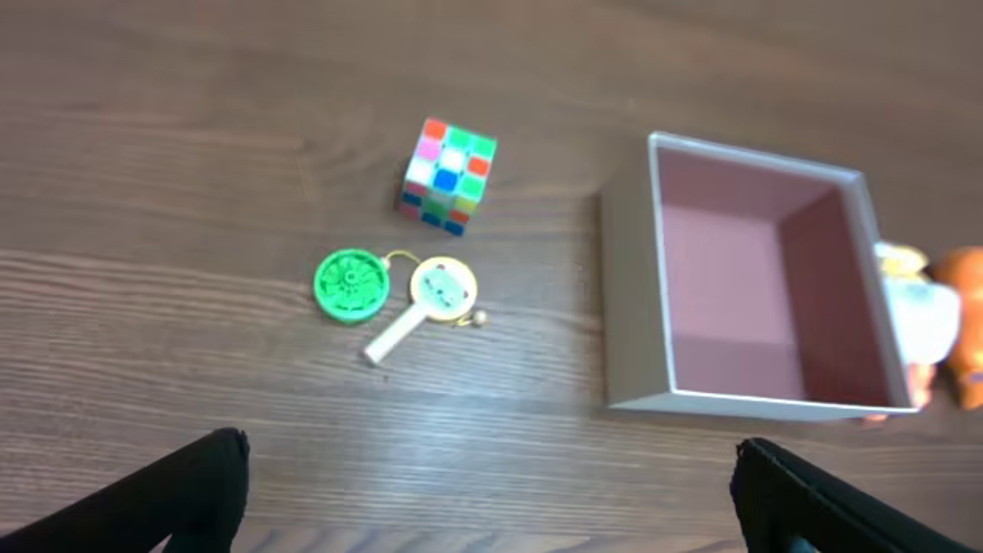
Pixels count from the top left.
If the robot must leave behind whichever item appears nearer the top of the photo, which of the colourful puzzle cube at <449, 168> or the green round toy does it take?
The green round toy.
If the next step is grabbing the green round toy, which way, right or left in the camera image, should the gripper head?
Left.
